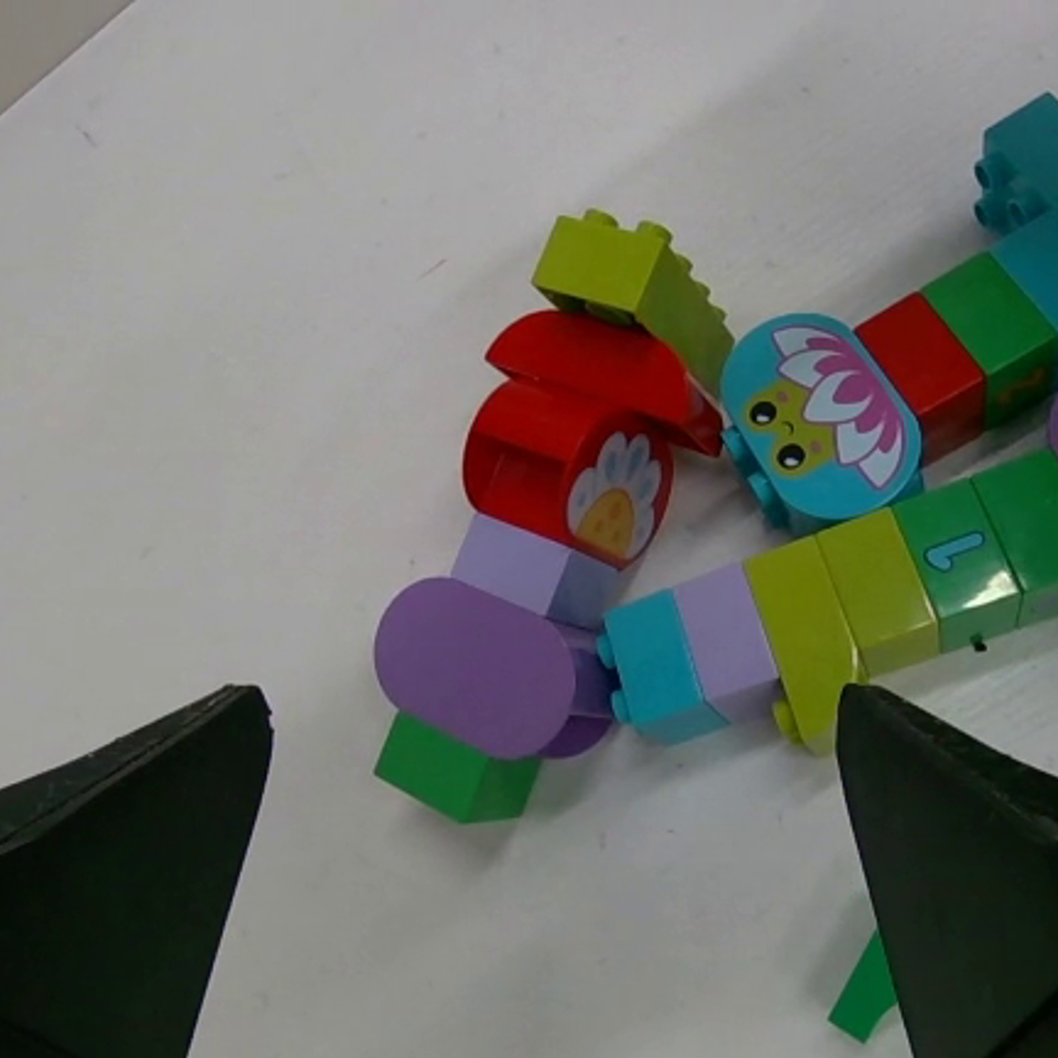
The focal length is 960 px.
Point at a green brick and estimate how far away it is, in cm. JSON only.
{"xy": [1042, 525], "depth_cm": 21.8}
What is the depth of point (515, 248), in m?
0.34
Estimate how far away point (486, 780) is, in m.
0.25
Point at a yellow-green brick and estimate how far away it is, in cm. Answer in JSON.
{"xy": [865, 552], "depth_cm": 22.9}
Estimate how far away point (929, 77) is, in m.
0.30
